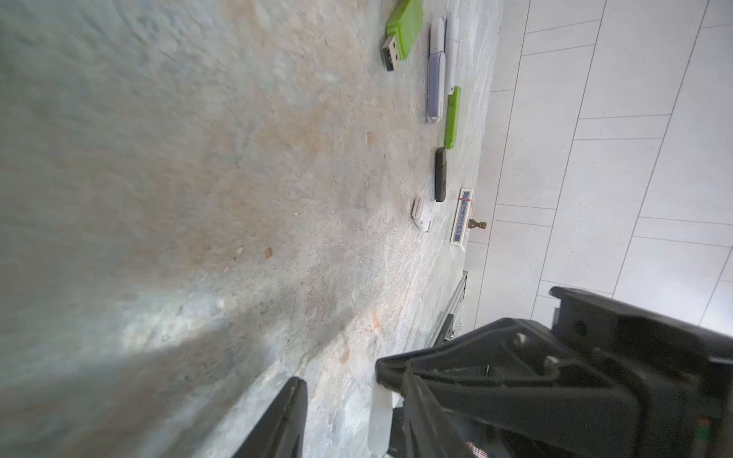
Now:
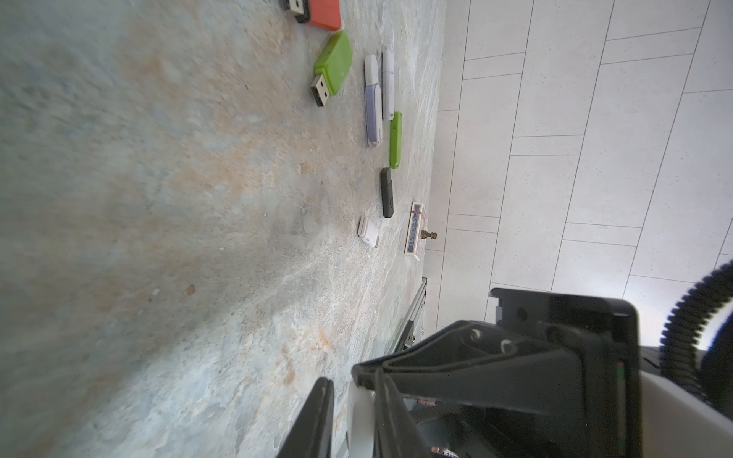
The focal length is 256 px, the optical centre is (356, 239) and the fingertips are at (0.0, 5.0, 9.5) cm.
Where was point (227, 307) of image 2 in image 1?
[297, 275]
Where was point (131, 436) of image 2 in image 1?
[214, 393]
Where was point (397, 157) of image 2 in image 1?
[453, 136]
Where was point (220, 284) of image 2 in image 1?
[292, 251]
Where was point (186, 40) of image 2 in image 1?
out of view
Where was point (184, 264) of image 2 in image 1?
[264, 225]
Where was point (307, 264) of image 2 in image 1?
[367, 242]
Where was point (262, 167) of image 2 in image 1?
[334, 131]
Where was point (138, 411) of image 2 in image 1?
[221, 369]
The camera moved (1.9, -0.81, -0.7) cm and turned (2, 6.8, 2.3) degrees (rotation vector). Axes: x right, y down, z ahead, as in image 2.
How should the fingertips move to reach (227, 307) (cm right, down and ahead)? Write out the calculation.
Match in image 1: (297, 275)
Lens distortion: small
Corrected for the turn = (297, 275) rotated by (-2, -6.8, -2.3) degrees = (265, 289)
Parallax in x = 265 - 227 = 38 px
Pixels from centre = 265 - 356 = -91 px
Depth = (focal length * move right - pixels from centre * move ahead) / parallax = (256 * 1.9 - (-91) * (-0.7)) / 38 = (486.4 - 63.7) / 38 = 422.7 / 38 = 11.1 cm
Right of the camera: about -5.6 cm
Down from the camera: about 2.7 cm
From the fingertips = (right, down, depth) - fingertips = (-5.6, 2.7, 11.1) - (0.0, 5.0, 9.5) = (-5.6, -2.3, 1.6) cm
If I closed now, would that point be between the fingertips? no
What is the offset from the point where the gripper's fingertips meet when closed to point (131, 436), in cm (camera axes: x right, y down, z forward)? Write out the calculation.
Match in image 1: (214, 393)
Lens distortion: small
Corrected for the turn = (214, 393) rotated by (-2, -6.8, -2.3) degrees = (175, 425)
Parallax in x = 175 - 131 = 44 px
Pixels from centre = 175 - 356 = -181 px
Depth = (focal length * move right - pixels from centre * move ahead) / parallax = (256 * 1.9 - (-181) * (-0.7)) / 44 = (486.4 - 126.7) / 44 = 359.7 / 44 = 8.2 cm
Right of the camera: about -7.2 cm
Down from the camera: about 5.9 cm
From the fingertips = (right, down, depth) - fingertips = (-7.2, 5.9, 8.2) - (0.0, 5.0, 9.5) = (-7.2, 0.9, -1.3) cm
If I closed now, would that point be between the fingertips? no
